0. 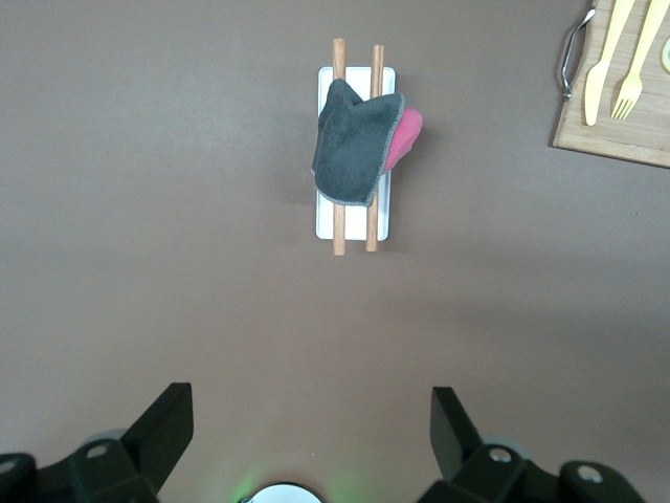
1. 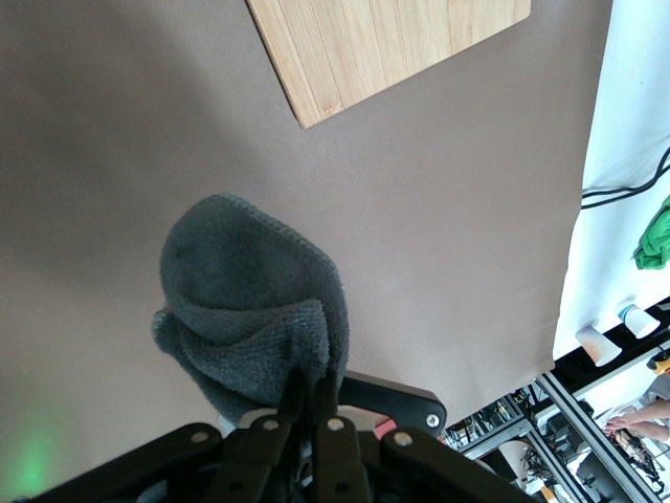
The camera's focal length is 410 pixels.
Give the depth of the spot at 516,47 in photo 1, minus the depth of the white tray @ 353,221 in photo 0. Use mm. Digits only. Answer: -178
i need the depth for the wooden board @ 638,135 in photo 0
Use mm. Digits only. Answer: 548
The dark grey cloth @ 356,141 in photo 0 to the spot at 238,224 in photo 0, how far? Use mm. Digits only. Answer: 250
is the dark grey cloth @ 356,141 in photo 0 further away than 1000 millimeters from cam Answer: no
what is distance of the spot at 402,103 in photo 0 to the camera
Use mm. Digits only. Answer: 446
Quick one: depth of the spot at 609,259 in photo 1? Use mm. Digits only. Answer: 815
